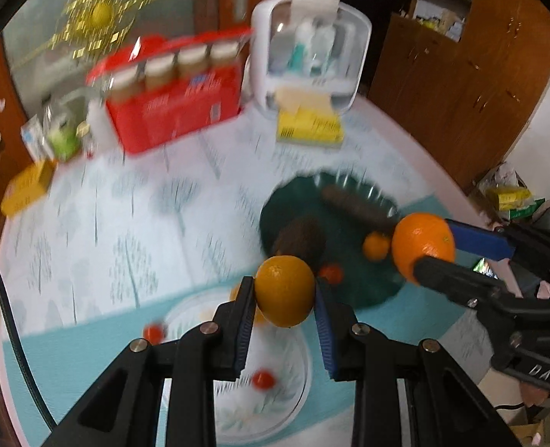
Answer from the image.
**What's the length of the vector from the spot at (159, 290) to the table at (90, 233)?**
0.185m

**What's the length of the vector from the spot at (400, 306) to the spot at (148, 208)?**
0.424m

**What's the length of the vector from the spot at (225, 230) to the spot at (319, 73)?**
0.393m

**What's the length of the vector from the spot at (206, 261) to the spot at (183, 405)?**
0.280m

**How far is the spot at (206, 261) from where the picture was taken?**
0.317m

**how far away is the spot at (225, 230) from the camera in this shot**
0.346m

